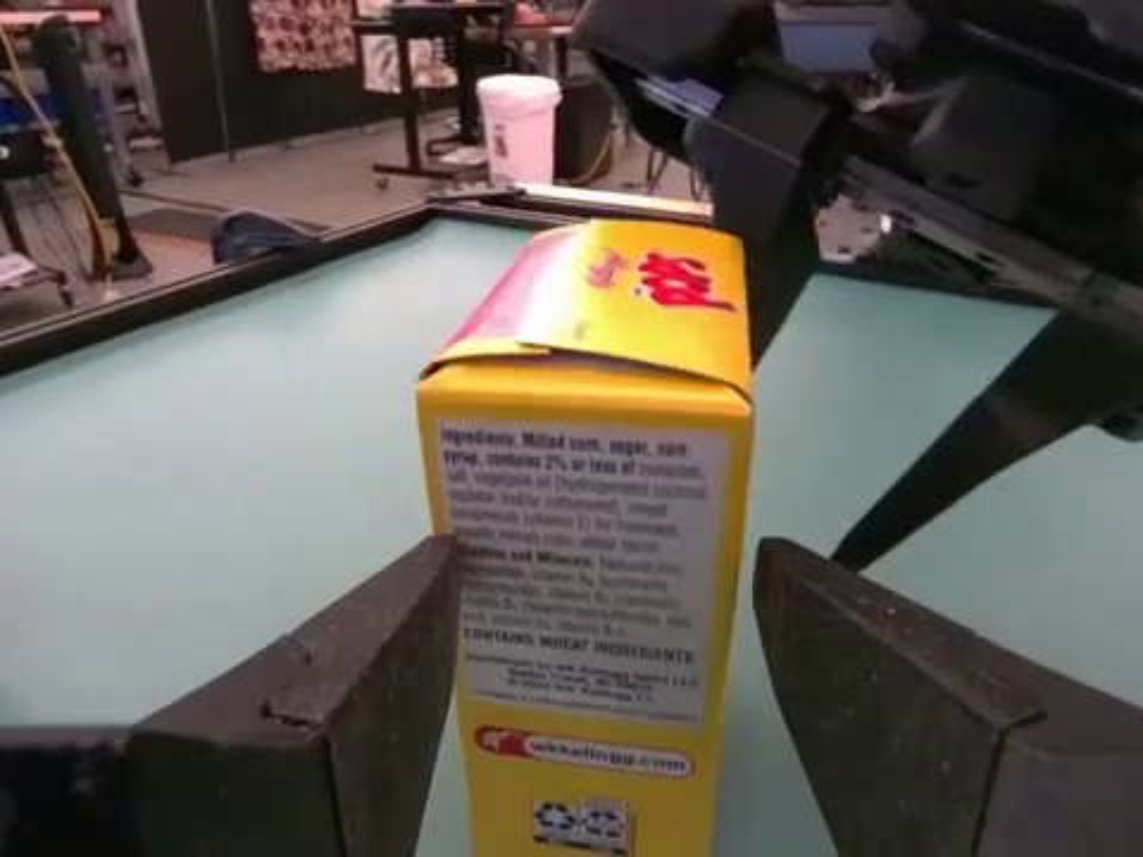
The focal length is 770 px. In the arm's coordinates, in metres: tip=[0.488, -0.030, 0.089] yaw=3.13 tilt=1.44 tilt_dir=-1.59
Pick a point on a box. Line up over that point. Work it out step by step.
Box: pixel (584, 389)
Going straight down, the gripper lands at: (611, 570)
Offset right in the picture ≈ -0.005 m
Offset up in the picture ≈ 0.001 m
Picture right, in the arm's axes = (cos(yaw), sin(yaw)) = (cos(3.13), sin(3.13)) = (-1.000, 0.012)
Picture up, in the arm's axes = (-sin(yaw), cos(yaw)) = (-0.012, -1.000)
Move = offset right × picture right + offset up × picture up = -0.005 × (-1.000, 0.012) + 0.001 × (-0.012, -1.000) = (0.005, -0.001) m
New position = tip + move = (0.488, -0.030) + (0.005, -0.001) = (0.493, -0.031) m
Distance to move = √(0.005² + (-0.001)²) = 0.005 m
Lined up to begin with (within 0.02 m)? 0.005 < 0.02, so yes
